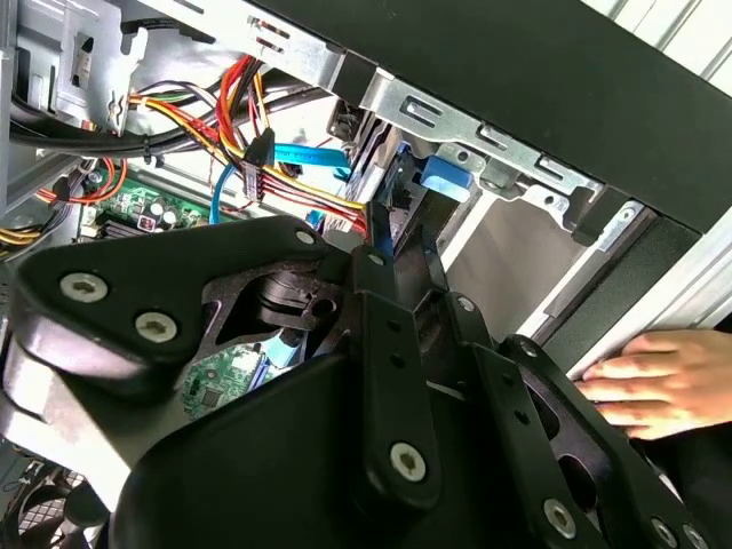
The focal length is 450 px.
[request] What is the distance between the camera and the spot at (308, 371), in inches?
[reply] Close to 3.2 in.
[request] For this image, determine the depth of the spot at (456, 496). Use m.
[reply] About 0.072 m.
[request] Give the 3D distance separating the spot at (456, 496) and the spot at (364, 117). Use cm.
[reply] Roughly 22.6 cm in a straight line.
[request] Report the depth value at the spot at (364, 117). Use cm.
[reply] I'd estimate 25.9 cm.
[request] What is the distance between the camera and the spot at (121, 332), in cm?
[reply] It's roughly 6.5 cm from the lens.
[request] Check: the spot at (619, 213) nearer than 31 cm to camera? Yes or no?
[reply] Yes
